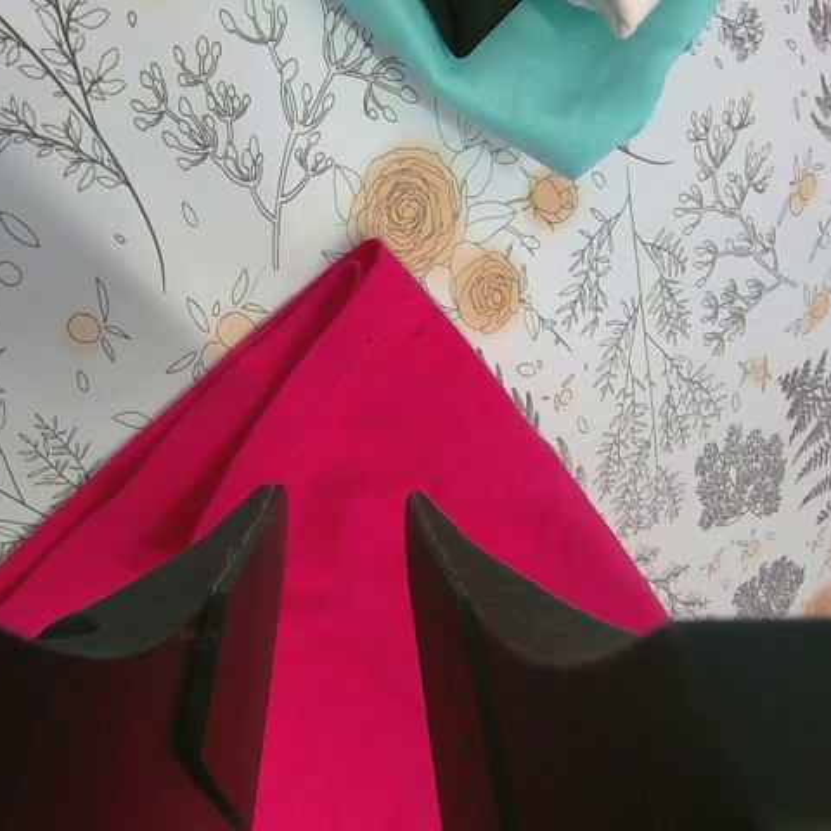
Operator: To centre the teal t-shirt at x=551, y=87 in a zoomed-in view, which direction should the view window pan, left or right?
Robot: Right
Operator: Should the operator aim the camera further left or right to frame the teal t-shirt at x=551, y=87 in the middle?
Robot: Right
